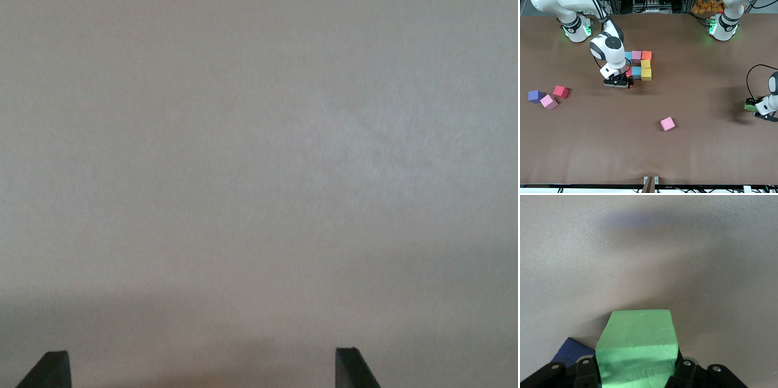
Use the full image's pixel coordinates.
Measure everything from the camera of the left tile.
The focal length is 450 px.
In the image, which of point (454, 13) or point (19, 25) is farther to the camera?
point (454, 13)

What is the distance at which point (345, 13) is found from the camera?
0.841 ft

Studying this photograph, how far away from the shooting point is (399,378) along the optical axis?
243mm

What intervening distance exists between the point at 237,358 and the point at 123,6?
0.202 meters

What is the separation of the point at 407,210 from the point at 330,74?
0.283ft

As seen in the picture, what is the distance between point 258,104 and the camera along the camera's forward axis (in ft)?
0.812

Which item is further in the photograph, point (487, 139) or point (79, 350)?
point (487, 139)

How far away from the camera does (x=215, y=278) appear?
0.238m

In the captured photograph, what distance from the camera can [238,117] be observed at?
0.246 m

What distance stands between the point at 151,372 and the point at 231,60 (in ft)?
0.567

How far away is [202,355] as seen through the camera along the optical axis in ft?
0.766

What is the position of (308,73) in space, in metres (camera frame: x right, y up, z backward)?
(0.027, 0.067, -0.252)

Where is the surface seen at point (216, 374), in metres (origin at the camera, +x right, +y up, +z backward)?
(-0.022, -0.095, -0.234)

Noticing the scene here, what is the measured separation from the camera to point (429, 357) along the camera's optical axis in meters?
0.245

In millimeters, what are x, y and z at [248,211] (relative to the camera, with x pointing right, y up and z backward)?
(-6, -9, -242)

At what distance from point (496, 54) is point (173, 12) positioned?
0.185 meters

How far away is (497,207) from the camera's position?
10.05 inches

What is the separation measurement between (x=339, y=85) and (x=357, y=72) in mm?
13

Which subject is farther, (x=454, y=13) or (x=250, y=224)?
(x=454, y=13)

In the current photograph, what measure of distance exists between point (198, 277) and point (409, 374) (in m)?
0.124

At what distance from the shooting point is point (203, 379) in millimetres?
233
